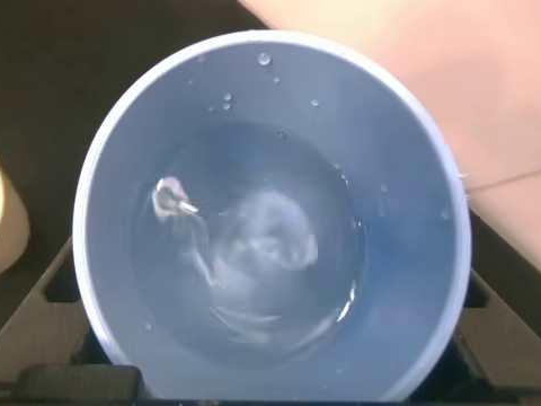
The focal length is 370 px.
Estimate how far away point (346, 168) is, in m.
0.108
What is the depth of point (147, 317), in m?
0.092
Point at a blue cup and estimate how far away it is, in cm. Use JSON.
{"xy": [281, 82], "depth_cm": 9.2}
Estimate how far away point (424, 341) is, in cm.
7.3
